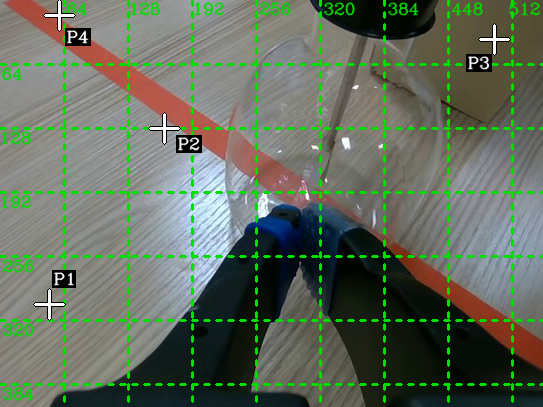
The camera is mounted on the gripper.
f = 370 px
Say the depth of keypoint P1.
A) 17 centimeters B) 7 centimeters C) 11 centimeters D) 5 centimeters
A) 17 centimeters

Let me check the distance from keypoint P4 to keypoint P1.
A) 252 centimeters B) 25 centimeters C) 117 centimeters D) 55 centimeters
B) 25 centimeters

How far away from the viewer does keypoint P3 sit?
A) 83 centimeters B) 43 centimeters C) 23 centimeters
C) 23 centimeters

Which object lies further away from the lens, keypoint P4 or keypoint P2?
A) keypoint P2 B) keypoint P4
B) keypoint P4

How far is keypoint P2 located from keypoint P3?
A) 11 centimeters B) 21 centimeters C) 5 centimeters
B) 21 centimeters

